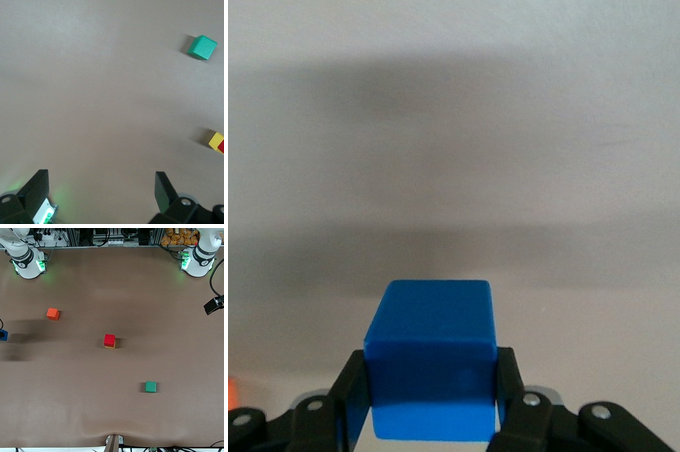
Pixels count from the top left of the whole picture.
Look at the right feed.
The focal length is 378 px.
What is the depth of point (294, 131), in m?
0.232
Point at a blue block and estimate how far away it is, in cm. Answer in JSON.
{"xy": [431, 356], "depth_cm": 14.1}
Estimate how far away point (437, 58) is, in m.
0.209
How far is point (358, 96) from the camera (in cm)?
22.1
